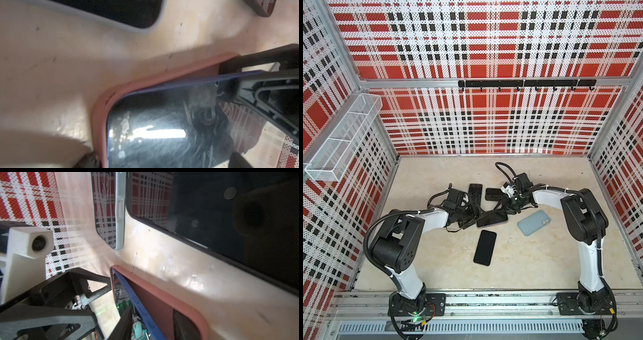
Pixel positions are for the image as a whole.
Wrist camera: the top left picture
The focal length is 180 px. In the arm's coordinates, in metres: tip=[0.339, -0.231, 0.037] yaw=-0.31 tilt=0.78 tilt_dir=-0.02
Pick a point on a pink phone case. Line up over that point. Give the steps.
Pink phone case: pixel (100, 124)
Where the gripper would land: (146, 153)
Offset right in the image ≈ -0.022 m
Offset up in the image ≈ 0.025 m
Image right, in the arm's axes = (cos(yaw), sin(yaw)) = (cos(-0.31), sin(-0.31)) = (0.952, -0.305)
Image up, in the arm's axes = (-sin(yaw), cos(yaw)) = (0.305, 0.952)
Move = offset right · image right + offset up · image up = -0.022 · (0.952, -0.305) + 0.025 · (0.305, 0.952) = (-0.013, 0.031) m
Target = tip + move = (0.339, -0.231) + (-0.013, 0.031) = (0.326, -0.200) m
Length of the move = √((-0.013)² + 0.031²) = 0.034 m
Lined up already (within 0.02 m)? 0.034 ≥ 0.02, so no
